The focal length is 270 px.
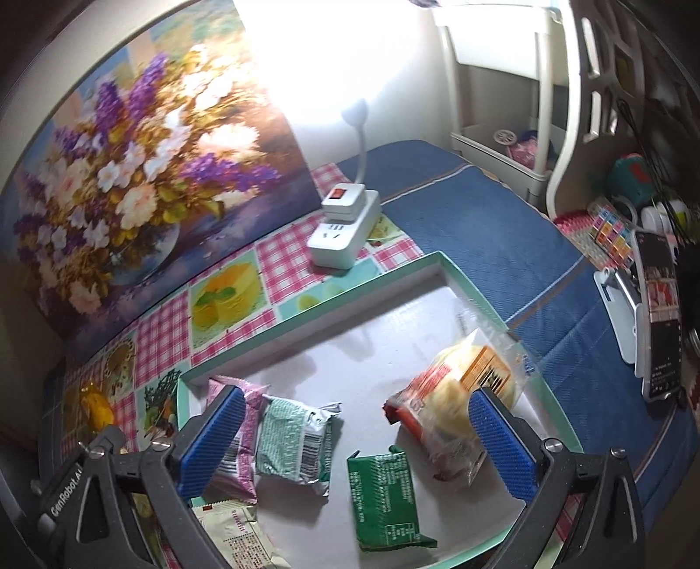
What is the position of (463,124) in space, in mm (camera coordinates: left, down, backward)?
(-222, -376, -424)

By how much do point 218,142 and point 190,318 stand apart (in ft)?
0.776

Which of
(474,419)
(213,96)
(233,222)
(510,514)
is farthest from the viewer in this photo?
(233,222)

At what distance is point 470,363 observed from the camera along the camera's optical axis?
14.5 centimetres

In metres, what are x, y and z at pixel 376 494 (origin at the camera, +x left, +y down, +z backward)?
(-0.014, 0.121, -0.144)

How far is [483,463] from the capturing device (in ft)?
0.520

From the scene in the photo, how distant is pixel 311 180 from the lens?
0.344 metres

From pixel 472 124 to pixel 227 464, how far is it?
69.3 centimetres

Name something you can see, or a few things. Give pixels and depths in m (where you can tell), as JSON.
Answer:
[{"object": "shallow teal-rimmed tray", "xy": [393, 328], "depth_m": 0.239}, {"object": "blue quilted cover", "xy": [503, 228], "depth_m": 0.277}, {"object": "pink-checked oilcloth", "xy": [280, 258], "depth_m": 0.330}, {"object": "small gooseneck lamp", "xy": [356, 113], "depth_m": 0.229}, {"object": "white stand", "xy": [617, 319]}]

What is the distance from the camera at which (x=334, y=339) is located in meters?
0.246

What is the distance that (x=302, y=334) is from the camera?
0.249 meters

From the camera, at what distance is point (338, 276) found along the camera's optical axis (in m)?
0.288

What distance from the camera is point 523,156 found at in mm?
407

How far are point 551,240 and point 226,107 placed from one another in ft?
1.432

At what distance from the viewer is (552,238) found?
0.829 ft

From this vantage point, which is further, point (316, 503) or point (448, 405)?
point (316, 503)

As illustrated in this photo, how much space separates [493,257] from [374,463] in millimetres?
231

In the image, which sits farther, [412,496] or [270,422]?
[270,422]
